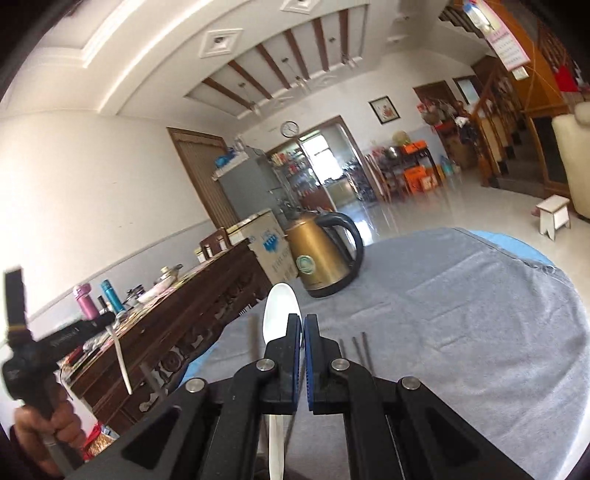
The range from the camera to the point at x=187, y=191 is 2365 mm.
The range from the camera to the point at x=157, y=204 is 1851 mm.
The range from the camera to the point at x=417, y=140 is 3752 mm.
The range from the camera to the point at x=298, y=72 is 2810 mm.
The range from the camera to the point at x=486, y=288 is 287 mm.
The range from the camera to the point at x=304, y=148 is 4374 mm.
